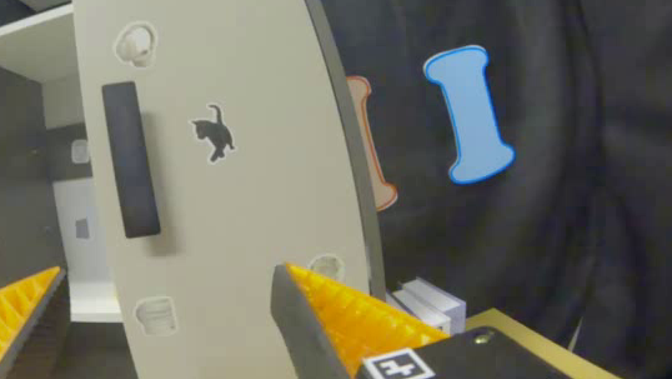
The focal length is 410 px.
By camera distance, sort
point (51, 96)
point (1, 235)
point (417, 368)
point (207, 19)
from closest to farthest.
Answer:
point (417, 368) < point (207, 19) < point (1, 235) < point (51, 96)

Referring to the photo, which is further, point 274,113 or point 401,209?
point 401,209

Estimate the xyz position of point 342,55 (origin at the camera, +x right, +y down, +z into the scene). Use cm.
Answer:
(2.7, -32.0, 83.4)

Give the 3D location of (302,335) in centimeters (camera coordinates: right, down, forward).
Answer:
(-0.6, 5.4, 12.5)

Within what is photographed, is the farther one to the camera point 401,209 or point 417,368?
point 401,209

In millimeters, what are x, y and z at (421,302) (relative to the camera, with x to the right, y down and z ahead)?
(143, 194, 592)

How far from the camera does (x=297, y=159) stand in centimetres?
40.4

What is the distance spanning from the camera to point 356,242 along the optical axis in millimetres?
431

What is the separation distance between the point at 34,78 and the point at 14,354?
74.2 centimetres

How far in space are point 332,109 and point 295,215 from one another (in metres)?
0.130

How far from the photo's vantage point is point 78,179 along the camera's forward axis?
2.126 ft

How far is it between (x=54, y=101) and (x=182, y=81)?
471 mm

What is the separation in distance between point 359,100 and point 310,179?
1.608 feet

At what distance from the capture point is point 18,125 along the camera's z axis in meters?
0.509

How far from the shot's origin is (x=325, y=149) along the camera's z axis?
16.39 inches

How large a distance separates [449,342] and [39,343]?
11.7 centimetres

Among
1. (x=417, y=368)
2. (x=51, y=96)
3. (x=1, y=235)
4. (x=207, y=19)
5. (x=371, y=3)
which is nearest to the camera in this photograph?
(x=417, y=368)

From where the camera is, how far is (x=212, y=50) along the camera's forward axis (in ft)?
1.186

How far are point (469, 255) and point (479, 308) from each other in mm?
174

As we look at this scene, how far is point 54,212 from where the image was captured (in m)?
0.614

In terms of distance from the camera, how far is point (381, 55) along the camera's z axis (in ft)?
2.758

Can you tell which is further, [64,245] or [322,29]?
[64,245]

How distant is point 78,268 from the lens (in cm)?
66.5
